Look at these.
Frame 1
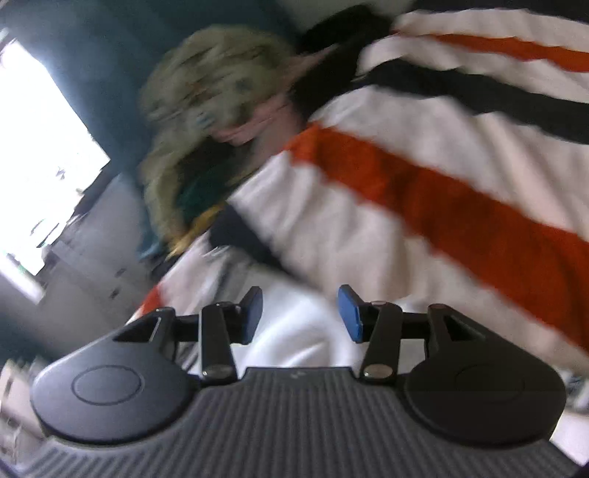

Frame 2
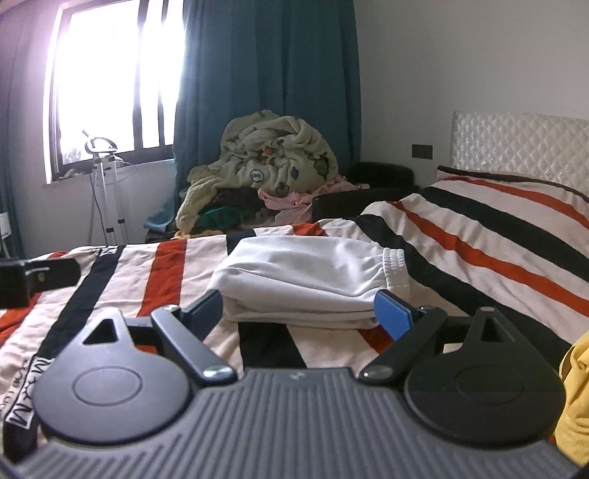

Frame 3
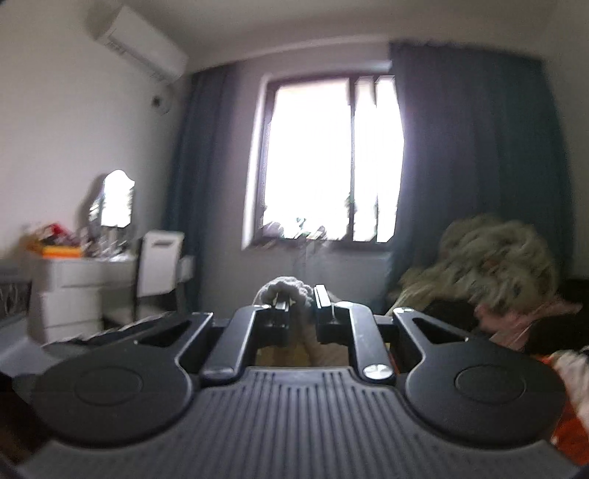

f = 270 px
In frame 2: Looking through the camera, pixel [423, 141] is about 160.6 cm away.
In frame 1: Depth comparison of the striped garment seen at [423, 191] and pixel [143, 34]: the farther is pixel [143, 34].
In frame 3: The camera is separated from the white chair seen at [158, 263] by 154.3 cm.
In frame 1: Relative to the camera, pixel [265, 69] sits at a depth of 108.9 cm.
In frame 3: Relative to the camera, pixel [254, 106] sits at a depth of 236.3 cm.
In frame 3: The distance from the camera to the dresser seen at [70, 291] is 107.6 cm.
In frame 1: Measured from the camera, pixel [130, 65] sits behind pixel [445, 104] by 85.1 cm.
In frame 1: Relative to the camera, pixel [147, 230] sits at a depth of 141.7 cm.
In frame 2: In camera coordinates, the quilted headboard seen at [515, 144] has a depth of 92.3 cm.
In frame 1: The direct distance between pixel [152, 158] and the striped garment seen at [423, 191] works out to 142.0 cm.
